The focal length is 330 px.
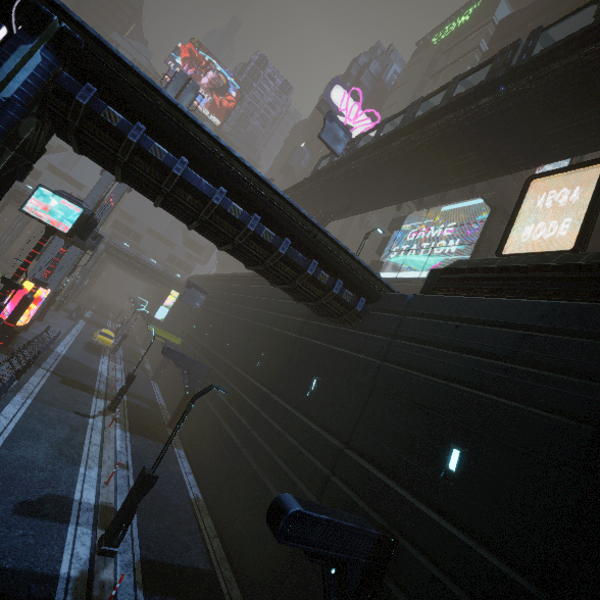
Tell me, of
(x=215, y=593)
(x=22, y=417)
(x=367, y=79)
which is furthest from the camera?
(x=367, y=79)

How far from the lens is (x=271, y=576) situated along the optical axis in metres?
10.6

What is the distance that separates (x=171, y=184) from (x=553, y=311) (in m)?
10.8

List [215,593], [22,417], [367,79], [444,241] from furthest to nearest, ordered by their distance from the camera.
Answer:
[367,79] > [444,241] > [22,417] > [215,593]

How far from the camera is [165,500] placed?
45.7 feet

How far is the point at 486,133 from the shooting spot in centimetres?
1764

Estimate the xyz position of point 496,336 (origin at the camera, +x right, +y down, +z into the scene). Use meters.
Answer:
(5.34, 0.98, 8.94)

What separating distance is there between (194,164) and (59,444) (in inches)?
515

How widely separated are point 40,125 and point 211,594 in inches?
597

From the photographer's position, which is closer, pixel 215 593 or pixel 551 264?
pixel 551 264

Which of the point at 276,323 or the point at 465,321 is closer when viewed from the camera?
the point at 465,321

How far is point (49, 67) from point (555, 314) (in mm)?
13809

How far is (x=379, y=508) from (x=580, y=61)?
18.3 meters

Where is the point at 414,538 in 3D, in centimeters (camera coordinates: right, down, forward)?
(275, 572, 784)

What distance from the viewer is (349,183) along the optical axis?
27.3 m

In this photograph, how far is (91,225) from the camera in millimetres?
15250

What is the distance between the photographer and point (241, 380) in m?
19.1

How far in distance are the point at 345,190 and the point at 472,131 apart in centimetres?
1193

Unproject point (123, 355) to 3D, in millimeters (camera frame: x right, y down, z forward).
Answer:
(-20442, 6453, 37609)

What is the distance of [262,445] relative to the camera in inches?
562

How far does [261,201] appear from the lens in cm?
1061

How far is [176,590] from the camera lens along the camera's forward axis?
9712mm

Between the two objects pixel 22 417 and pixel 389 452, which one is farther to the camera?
pixel 22 417
